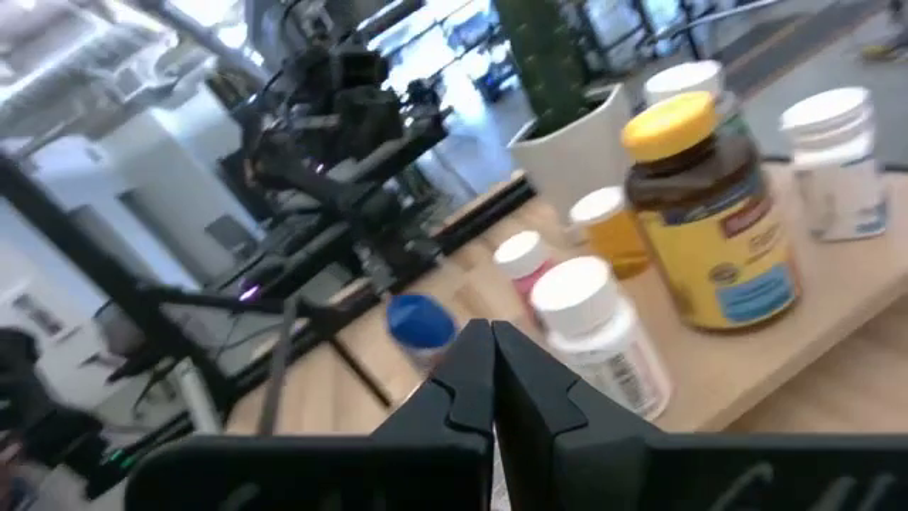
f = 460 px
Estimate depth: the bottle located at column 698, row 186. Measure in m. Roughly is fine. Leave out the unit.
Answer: 0.24
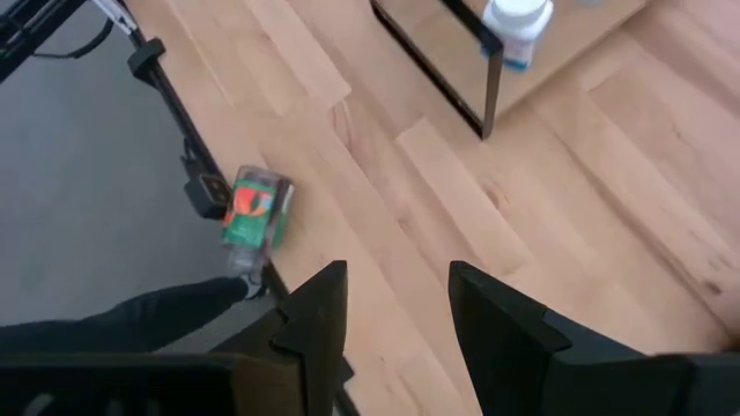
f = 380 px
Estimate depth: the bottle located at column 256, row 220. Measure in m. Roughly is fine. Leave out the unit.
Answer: 0.39
